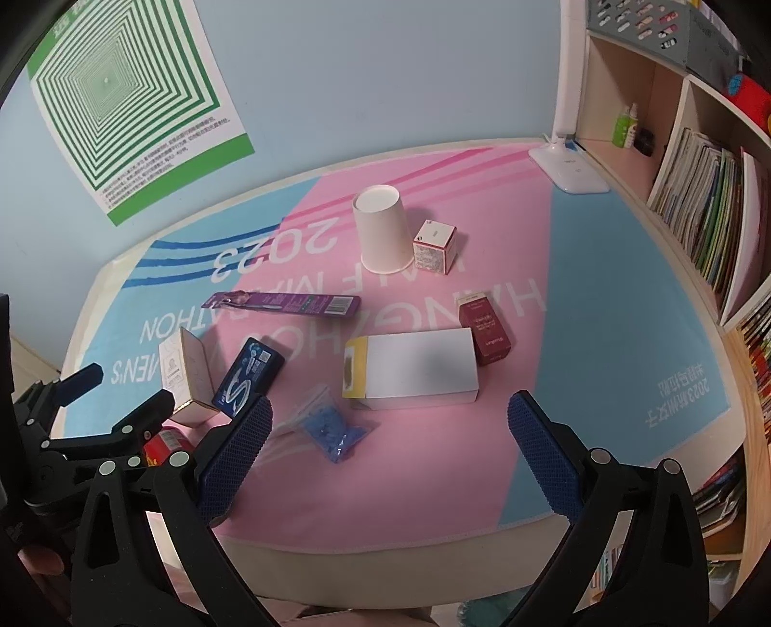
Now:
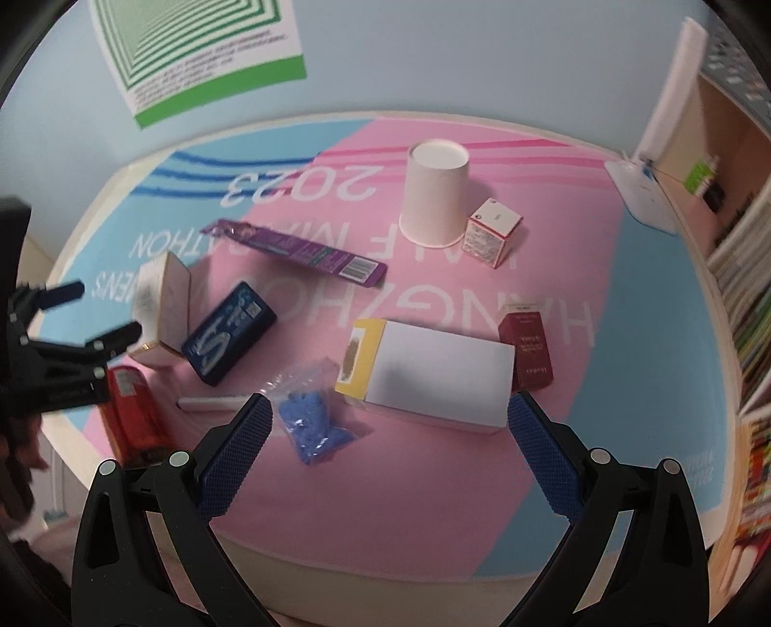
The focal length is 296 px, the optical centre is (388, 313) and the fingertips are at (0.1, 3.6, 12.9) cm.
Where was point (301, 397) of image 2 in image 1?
[319, 411]
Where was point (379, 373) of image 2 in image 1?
[372, 375]
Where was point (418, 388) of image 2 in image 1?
[404, 378]
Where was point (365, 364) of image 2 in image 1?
[360, 372]
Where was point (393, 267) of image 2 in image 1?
[365, 297]
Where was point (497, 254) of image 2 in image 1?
[443, 263]
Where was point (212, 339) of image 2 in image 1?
[237, 387]
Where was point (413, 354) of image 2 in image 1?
[394, 355]
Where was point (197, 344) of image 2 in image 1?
[225, 395]
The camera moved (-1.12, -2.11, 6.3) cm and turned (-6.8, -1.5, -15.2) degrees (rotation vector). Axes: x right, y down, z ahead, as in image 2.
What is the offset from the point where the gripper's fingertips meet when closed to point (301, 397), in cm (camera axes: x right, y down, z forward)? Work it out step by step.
In image 1: (319, 411)
Lens distortion: small
Corrected for the turn = (319, 411) rotated by (6.8, 1.5, 15.2) degrees = (311, 354)
Disparity in y = 354 − 397 = -43 px
Pixels from centre = 354 − 313 = 41 px
Depth = (focal length × move down − pixels from centre × move ahead) / disparity = (296 × (-2.11) − 41 × 6.3) / (-43) = (-624.56 − 258.3) / (-43) = -882.86 / (-43) = 20.5 cm
Right of the camera ≈ -6.5 cm
Down from the camera ≈ 6.2 cm
From the fingertips = (right, down, depth) − fingertips = (-6.5, 6.2, 20.5) − (0.1, 3.6, 12.9) = (-6.6, 2.6, 7.6) cm
Between the fingers? no
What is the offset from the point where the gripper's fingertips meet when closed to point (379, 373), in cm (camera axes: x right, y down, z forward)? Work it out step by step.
In image 1: (372, 375)
Lens distortion: small
Corrected for the turn = (372, 375) rotated by (6.8, 1.5, 15.2) degrees = (369, 334)
Disparity in y = 334 − 373 = -39 px
Pixels from centre = 334 − 313 = 21 px
Depth = (focal length × move down − pixels from centre × move ahead) / disparity = (296 × (-2.11) − 21 × 6.3) / (-39) = (-624.56 − 132.3) / (-39) = -756.86 / (-39) = 19.4 cm
Right of the camera = (x − centre x) × depth / focal length = (379 − 388) × 19.4 / 296 = -0.6 cm
Down from the camera = (y − centre y) × depth / focal length = (373 − 313) × 19.4 / 296 = 3.9 cm
From the fingertips = (right, down, depth) − fingertips = (-0.6, 3.9, 19.4) − (0.1, 3.6, 12.9) = (-0.7, 0.3, 6.5) cm
Between the fingers? no
